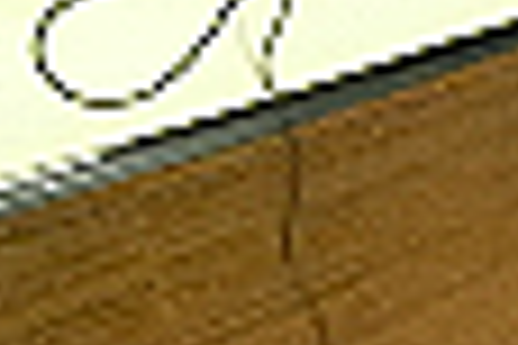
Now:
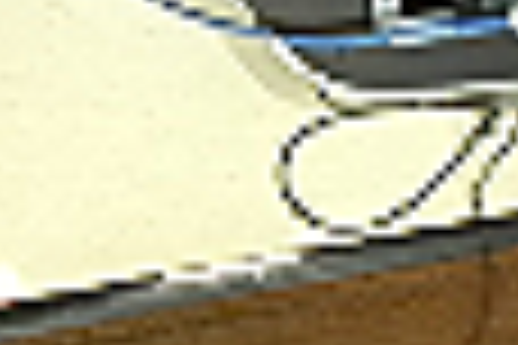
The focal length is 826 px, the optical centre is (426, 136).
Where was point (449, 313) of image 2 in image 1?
[259, 194]
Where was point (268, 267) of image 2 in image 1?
[58, 175]
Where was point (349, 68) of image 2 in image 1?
out of view
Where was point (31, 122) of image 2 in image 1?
out of view
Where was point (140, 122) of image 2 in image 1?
out of view
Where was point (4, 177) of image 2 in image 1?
out of view
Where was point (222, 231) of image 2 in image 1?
out of view
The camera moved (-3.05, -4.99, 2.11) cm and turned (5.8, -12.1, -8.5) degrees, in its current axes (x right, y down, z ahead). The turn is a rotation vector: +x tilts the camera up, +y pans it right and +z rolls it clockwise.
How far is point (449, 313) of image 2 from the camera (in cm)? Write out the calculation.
Match in image 1: (259, 194)
Lens distortion: small
Corrected for the turn = (259, 194) rotated by (-5.8, 12.1, 8.5) degrees = (422, 264)
Disparity in y = 264 − 313 = -49 px
Pixels from centre = 264 − 136 = 128 px
Depth = (focal length × move down − pixels from centre × move ahead) / disparity = (826 × (-4.99) − 128 × 2.11) / (-49) = (-4121.74 − 270.08) / (-49) = -4391.82 / (-49) = 89.6 cm
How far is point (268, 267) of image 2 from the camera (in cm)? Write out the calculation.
Match in image 1: (58, 175)
Lens distortion: small
Corrected for the turn = (58, 175) rotated by (-5.8, 12.1, 8.5) degrees = (242, 215)
Disparity in y = 215 − 267 = -52 px
Pixels from centre = 215 − 136 = 79 px
Depth = (focal length × move down − pixels from centre × move ahead) / disparity = (826 × (-4.99) − 79 × 2.11) / (-52) = (-4121.74 − 166.69) / (-52) = -4288.43 / (-52) = 82.5 cm
